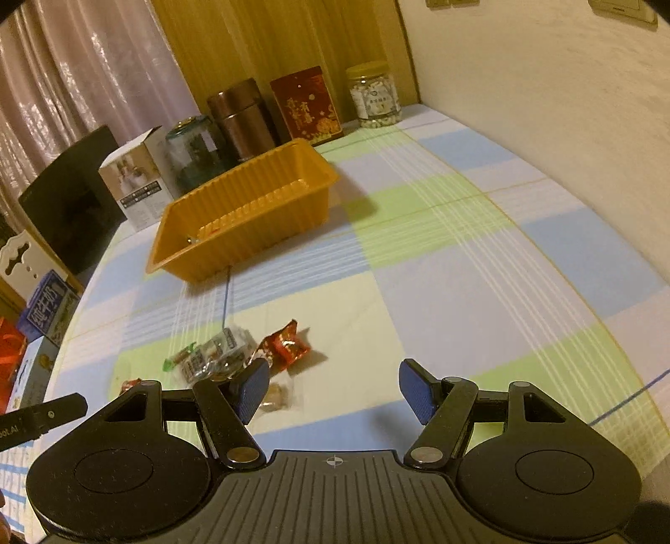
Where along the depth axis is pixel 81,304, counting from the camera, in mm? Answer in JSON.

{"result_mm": 496}

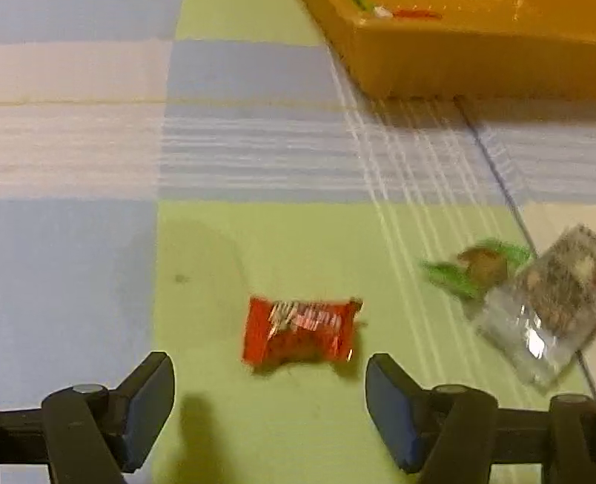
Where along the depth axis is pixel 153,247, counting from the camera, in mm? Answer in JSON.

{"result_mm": 228}

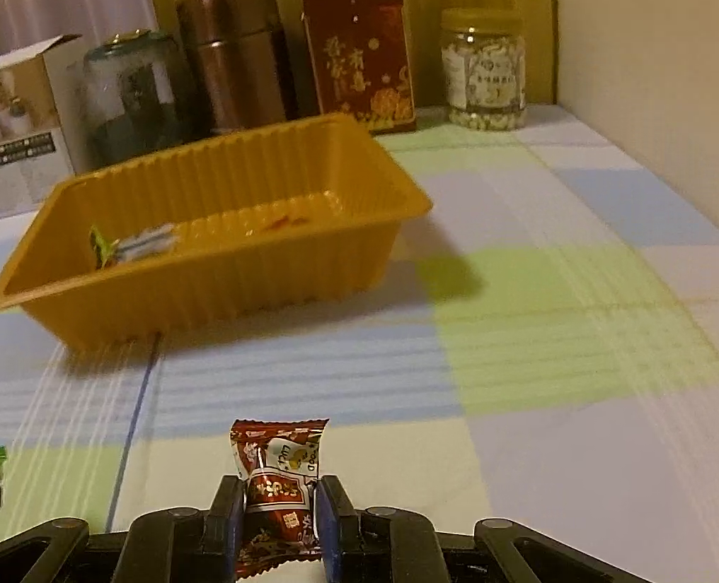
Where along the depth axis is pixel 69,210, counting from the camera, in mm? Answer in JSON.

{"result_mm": 408}

